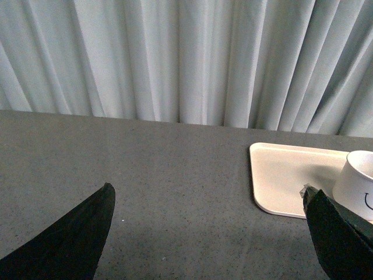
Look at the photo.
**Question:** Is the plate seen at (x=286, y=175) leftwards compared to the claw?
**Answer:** nope

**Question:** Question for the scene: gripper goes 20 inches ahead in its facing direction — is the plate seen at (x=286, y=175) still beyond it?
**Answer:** nope

